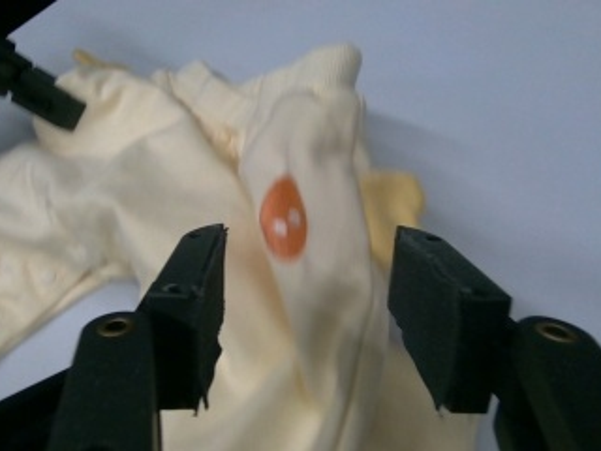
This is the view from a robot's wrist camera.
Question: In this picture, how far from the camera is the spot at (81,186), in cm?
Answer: Its depth is about 22.2 centimetres.

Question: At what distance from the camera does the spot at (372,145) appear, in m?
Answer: Its depth is about 0.244 metres.

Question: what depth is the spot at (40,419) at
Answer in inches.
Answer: 2.3 inches, roughly.

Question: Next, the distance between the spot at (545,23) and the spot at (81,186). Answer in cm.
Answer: Best guess: 29.9 centimetres.

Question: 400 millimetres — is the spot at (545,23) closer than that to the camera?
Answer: yes

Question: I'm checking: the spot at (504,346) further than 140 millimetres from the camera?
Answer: no

